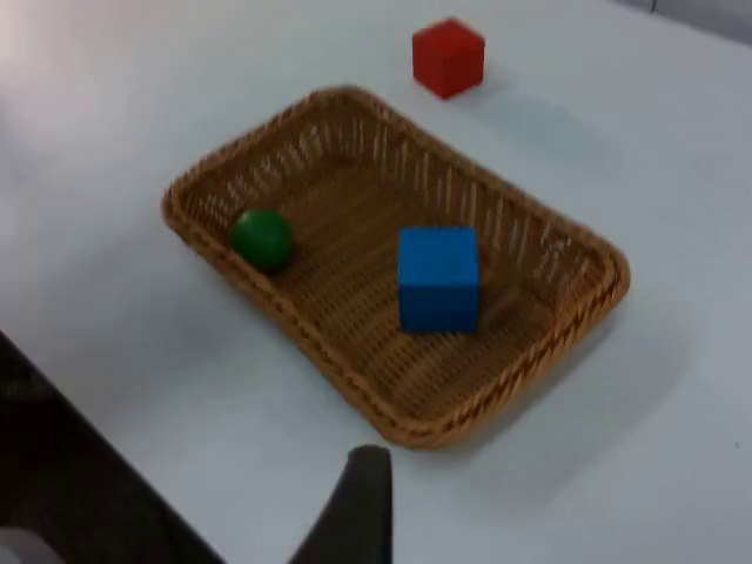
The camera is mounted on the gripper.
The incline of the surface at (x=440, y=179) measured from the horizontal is 75°.
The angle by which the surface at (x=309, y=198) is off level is 2°.
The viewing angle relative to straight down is 42°.
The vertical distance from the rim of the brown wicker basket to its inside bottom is 2.1 in.
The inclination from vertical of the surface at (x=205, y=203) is 19°.
